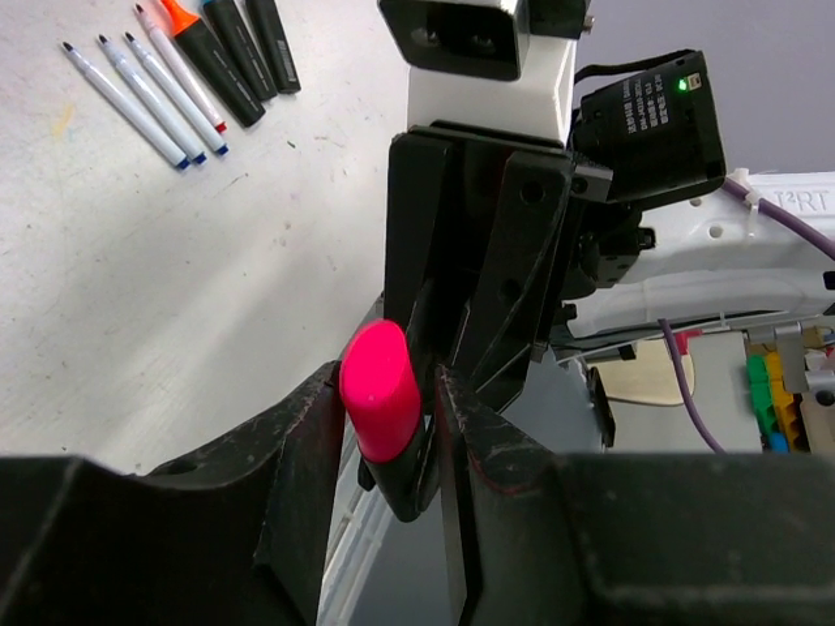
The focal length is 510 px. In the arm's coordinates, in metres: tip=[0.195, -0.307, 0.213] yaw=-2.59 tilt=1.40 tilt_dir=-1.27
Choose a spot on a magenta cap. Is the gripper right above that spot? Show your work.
Magenta cap: pixel (379, 389)
Spot straight below the gripper: (79, 435)
Error right in the picture ≈ -0.021 m, ignoring height (the point only appears right of the landing spot because of the viewpoint)
Error up in the picture ≈ -0.011 m, ignoring height (the point only appears above the landing spot because of the viewpoint)
Picture right, in the arm's axes = (cos(yaw), sin(yaw)) = (cos(-2.59), sin(-2.59)) = (-0.852, -0.524)
Picture up, in the arm's axes = (-sin(yaw), cos(yaw)) = (0.524, -0.852)
Move = error right · picture right + error up · picture up = -0.021 · (-0.852, -0.524) + (-0.011) · (0.524, -0.852) = (0.012, 0.020) m
Goal = tip + move = (0.195, -0.307) + (0.012, 0.020) = (0.207, -0.287) m
Length of the move = √(0.012² + 0.020²) = 0.023 m
Lined up (within 0.02 m)? 0.023 ≥ 0.02, so no
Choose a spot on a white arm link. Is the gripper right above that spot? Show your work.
White arm link: pixel (789, 209)
Spot straight below the gripper: (79, 435)
Error right in the picture ≈ 0.228 m
Error up in the picture ≈ 0.133 m
Picture right, in the arm's axes = (cos(yaw), sin(yaw)) = (cos(-2.59), sin(-2.59)) = (-0.852, -0.524)
Picture up, in the arm's axes = (-sin(yaw), cos(yaw)) = (0.524, -0.852)
Move = error right · picture right + error up · picture up = 0.228 · (-0.852, -0.524) + 0.133 · (0.524, -0.852) = (-0.125, -0.233) m
Goal = tip + move = (0.195, -0.307) + (-0.125, -0.233) = (0.070, -0.540) m
Length of the move = √((-0.125)² + (-0.233)²) = 0.264 m
Lined up (within 0.02 m)? 0.264 ≥ 0.02, so no
